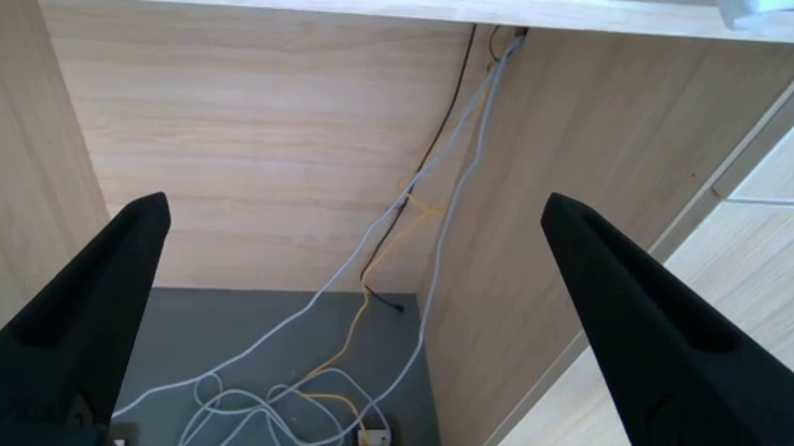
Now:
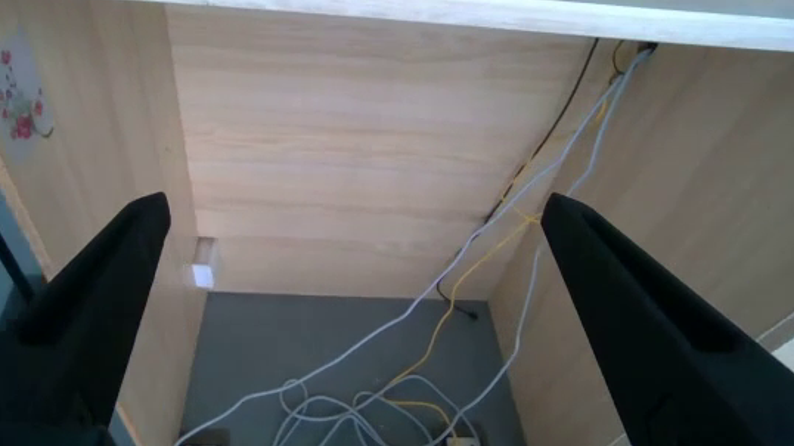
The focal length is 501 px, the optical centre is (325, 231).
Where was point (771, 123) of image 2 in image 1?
[601, 105]
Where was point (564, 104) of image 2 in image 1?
[455, 93]
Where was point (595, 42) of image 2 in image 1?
[473, 28]
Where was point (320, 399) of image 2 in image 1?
[235, 392]
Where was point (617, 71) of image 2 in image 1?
[494, 58]
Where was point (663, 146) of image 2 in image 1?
[531, 132]
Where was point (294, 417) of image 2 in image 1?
[205, 410]
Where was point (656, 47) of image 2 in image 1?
[527, 32]
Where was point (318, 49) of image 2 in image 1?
[197, 40]
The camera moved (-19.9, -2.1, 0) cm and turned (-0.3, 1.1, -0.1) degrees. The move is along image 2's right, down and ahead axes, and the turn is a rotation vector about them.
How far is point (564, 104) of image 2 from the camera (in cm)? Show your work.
Match in image 1: (455, 93)
Lens distortion: small
Without the rotation = (455, 93) rotated by (0.3, -1.1, 0.1) degrees = (445, 91)
Disparity in x = 445 - 564 = -119 px
Pixels from centre = 445 - 325 = 120 px
Depth = (focal length * move right - pixels from centre * move ahead) / disparity = (501 * (-19.9) - 120 * 0) / (-119) = (-9969.9 - 0) / (-119) = -9969.9 / (-119) = 83.8 cm
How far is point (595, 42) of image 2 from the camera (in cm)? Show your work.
Match in image 1: (473, 28)
Lens distortion: small
Without the rotation = (473, 28) rotated by (0.3, -1.1, 0.1) degrees = (463, 26)
Disparity in x = 463 - 595 = -132 px
Pixels from centre = 463 - 325 = 138 px
Depth = (focal length * move right - pixels from centre * move ahead) / disparity = (501 * (-19.9) - 138 * 0) / (-132) = (-9969.9 - 0) / (-132) = -9969.9 / (-132) = 75.5 cm
